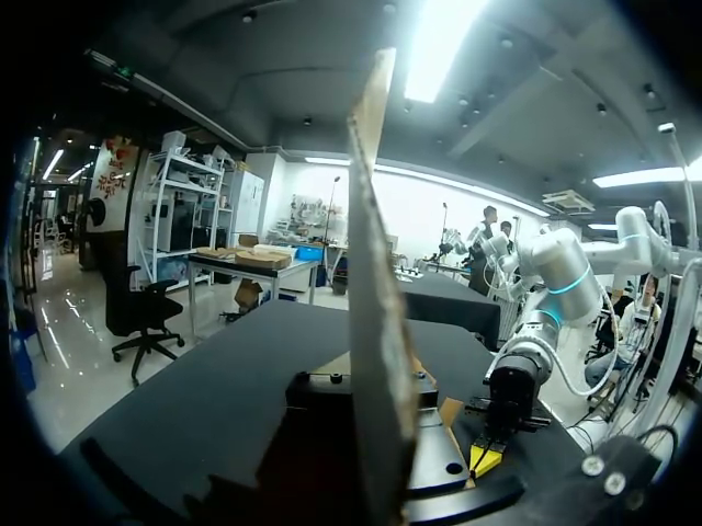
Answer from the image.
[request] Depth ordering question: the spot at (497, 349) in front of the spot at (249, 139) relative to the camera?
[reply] Yes.
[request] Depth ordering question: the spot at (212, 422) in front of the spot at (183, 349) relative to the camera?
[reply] Yes.
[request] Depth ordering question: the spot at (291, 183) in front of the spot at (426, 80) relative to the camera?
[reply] No.
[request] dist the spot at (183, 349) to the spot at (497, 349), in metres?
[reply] 2.45
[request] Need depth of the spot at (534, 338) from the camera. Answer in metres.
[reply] 0.28
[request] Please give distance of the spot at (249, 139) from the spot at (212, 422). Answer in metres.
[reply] 4.68
